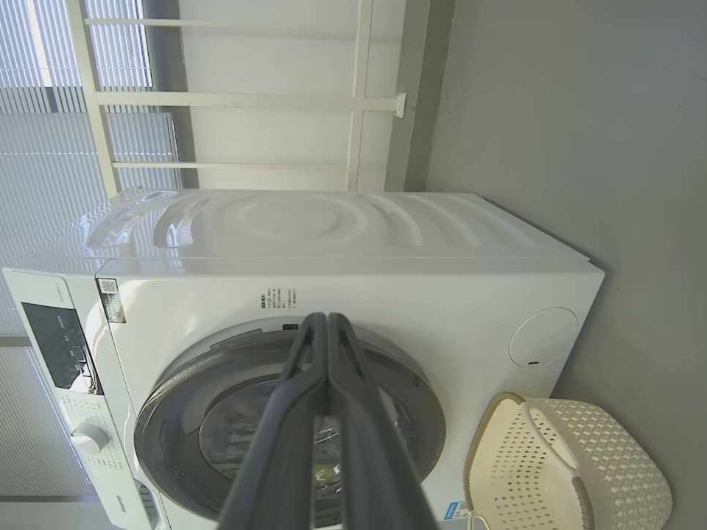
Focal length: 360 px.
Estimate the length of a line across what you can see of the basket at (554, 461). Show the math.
Actual size: about 26.4 cm
Opposite edges: (467, 461), (652, 461)
Size in the image = 652 - 467 = 185 px
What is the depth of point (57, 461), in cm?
151.7
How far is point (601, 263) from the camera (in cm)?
50.8
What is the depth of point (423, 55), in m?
1.012
